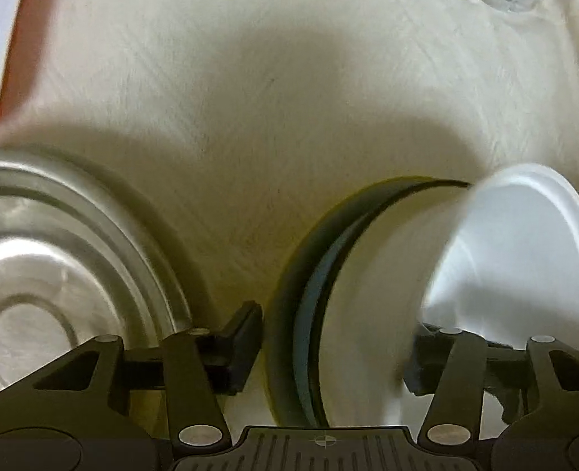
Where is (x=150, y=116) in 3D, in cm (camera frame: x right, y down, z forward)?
(-7.9, -6.5, 22.0)

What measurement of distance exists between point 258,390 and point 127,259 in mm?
103

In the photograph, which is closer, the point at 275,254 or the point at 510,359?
the point at 510,359

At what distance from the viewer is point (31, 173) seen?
144mm

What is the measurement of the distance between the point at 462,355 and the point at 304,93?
0.664 feet

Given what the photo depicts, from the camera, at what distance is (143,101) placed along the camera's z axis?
8.64 inches

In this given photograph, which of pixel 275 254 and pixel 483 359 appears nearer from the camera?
pixel 483 359

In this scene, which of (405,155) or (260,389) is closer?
(260,389)

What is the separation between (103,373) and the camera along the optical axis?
7.9 centimetres

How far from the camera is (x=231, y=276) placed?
0.224m

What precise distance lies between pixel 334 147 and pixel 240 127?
0.059 meters

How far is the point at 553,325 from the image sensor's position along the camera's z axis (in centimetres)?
17.1

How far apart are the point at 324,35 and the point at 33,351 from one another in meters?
0.260

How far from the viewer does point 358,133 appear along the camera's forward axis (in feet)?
0.846

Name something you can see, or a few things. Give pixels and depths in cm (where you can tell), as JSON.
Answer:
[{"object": "white cloth", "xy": [323, 76], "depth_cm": 25.5}, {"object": "dark plate", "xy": [323, 290]}]

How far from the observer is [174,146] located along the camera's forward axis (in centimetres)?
22.2

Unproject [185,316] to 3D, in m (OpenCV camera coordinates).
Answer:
(-0.041, 0.031, 0.159)

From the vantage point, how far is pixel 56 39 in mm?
205
